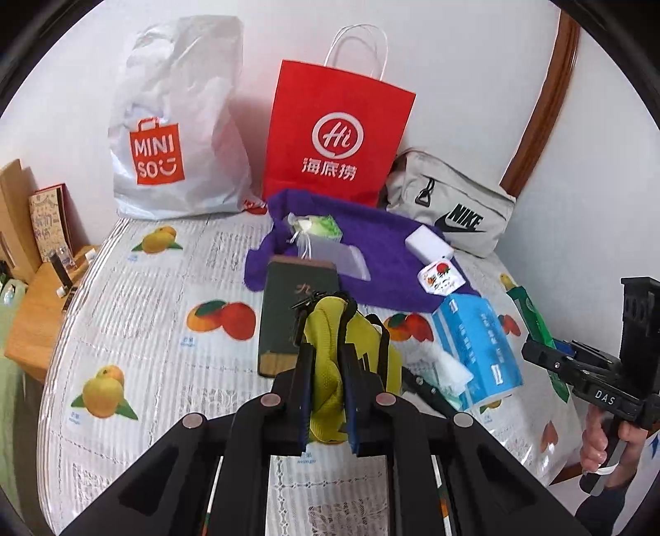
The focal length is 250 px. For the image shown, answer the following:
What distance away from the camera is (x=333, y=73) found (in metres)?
0.29

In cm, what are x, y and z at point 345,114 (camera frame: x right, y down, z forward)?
(3.2, -27.7, 34.1)

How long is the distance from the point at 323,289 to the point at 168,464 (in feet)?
0.74

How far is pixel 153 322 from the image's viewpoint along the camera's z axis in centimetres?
24.6

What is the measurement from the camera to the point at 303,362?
0.10 m

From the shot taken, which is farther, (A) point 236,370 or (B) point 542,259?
(B) point 542,259

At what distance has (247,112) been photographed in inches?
15.68

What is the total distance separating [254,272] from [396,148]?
0.33 m

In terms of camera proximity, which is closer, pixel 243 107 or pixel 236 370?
pixel 236 370

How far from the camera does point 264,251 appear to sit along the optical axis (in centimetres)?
29.7

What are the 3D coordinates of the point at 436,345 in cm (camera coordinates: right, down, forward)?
(13.9, 7.4, 29.1)

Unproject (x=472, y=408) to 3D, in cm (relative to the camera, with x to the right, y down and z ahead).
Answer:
(18.9, 15.8, 26.0)

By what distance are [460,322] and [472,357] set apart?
0.05m

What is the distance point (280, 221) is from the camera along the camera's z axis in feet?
1.17

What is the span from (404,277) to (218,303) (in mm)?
289

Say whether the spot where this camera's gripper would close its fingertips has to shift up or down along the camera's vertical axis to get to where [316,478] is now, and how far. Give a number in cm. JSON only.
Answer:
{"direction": "down", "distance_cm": 14.4}

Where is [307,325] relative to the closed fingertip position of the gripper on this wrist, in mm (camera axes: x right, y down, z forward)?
(-10, -14, 2)

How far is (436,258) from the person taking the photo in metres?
0.41

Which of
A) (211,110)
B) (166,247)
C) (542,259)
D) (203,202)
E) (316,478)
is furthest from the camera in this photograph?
(542,259)

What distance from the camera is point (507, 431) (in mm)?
247

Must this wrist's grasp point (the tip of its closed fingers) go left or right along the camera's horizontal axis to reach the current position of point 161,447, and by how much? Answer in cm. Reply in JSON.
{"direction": "left", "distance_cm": 4.5}

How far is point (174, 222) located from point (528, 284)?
36.23 inches

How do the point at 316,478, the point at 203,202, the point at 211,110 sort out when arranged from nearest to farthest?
the point at 316,478
the point at 211,110
the point at 203,202

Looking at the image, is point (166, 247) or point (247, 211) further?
point (247, 211)

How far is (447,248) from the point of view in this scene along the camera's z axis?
40.8cm

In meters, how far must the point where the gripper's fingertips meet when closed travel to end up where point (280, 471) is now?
0.15

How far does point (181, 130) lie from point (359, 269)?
32.1cm
